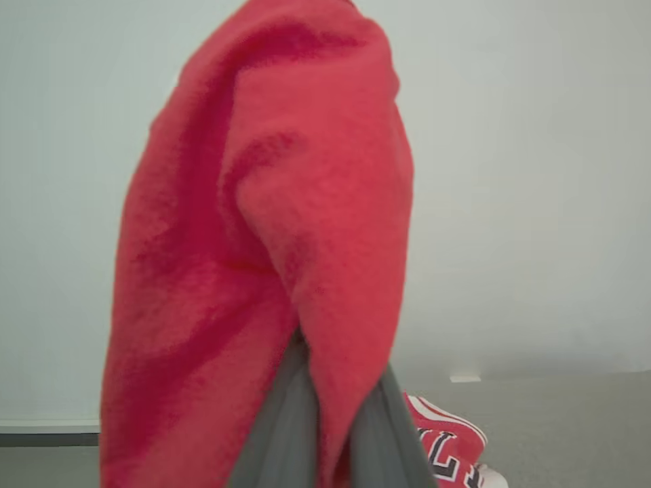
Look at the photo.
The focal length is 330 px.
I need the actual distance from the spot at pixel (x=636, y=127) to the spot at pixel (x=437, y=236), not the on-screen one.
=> 404 millimeters
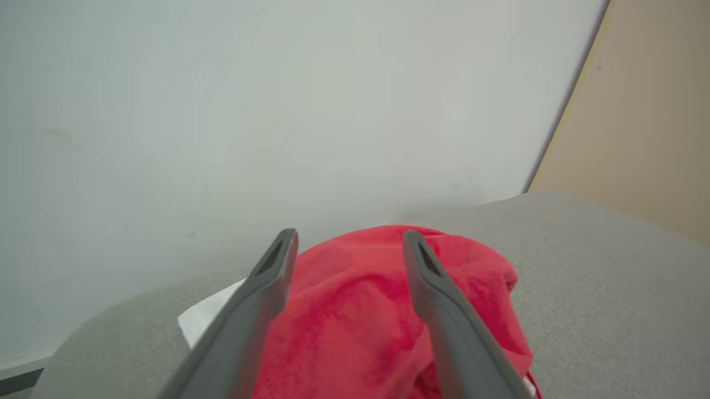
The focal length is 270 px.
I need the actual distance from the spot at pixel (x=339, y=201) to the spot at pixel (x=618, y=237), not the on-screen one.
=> 496 millimeters
